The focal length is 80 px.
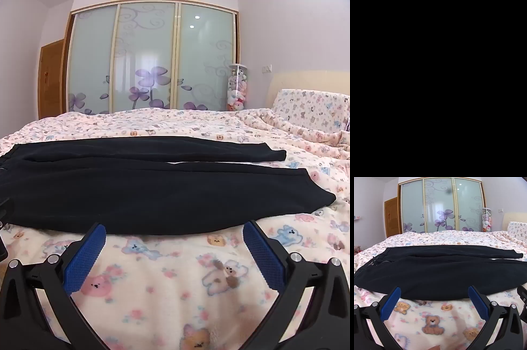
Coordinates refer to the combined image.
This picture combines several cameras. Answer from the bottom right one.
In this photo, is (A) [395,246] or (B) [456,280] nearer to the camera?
(B) [456,280]

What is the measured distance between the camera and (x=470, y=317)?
0.373ft

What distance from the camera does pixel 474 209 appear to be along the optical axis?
72.74 inches

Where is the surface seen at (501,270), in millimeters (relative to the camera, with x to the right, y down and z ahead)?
(224, 24, 236)

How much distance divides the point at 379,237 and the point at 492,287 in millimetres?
3494

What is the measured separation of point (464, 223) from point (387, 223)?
2938 millimetres

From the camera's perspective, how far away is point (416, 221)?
2075 millimetres

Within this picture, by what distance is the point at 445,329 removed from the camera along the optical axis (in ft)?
0.311

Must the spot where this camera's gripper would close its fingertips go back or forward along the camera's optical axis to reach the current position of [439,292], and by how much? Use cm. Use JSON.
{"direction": "forward", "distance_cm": 4.2}

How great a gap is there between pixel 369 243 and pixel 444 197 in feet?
9.118

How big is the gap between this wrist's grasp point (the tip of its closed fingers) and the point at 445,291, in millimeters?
55

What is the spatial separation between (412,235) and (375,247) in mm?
514

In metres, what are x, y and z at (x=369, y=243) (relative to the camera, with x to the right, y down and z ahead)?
(-2.371, -0.680, 1.902)

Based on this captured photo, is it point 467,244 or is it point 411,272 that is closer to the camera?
point 411,272

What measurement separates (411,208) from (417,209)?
7.75 inches

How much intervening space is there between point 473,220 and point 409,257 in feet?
7.714

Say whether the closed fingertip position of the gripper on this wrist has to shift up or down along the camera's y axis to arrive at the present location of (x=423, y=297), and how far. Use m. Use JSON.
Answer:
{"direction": "down", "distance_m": 0.037}

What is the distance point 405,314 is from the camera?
0.116 meters

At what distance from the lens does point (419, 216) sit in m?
2.011

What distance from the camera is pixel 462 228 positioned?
213.8 cm

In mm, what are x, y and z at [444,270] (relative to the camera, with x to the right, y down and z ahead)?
(13, 22, 245)

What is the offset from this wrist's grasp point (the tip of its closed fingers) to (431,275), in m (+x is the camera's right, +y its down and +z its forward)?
(-0.014, -0.002, 0.092)

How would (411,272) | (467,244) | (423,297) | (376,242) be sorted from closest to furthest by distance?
(423,297) → (411,272) → (467,244) → (376,242)

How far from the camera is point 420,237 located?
2.722 ft

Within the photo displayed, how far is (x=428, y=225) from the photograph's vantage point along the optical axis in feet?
6.967

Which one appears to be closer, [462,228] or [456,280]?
[456,280]

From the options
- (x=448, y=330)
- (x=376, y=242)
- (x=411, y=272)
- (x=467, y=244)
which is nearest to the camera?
(x=448, y=330)
